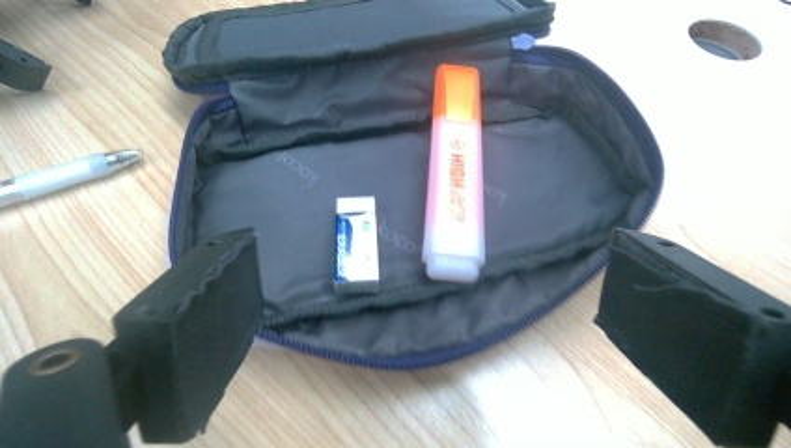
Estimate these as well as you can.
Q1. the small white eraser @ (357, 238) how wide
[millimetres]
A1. About 17mm.

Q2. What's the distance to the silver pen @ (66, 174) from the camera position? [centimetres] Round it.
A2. About 20cm.

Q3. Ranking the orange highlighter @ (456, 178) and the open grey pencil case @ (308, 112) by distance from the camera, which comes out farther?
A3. The open grey pencil case.

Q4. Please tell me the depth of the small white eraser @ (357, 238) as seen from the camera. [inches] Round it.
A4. About 7in.

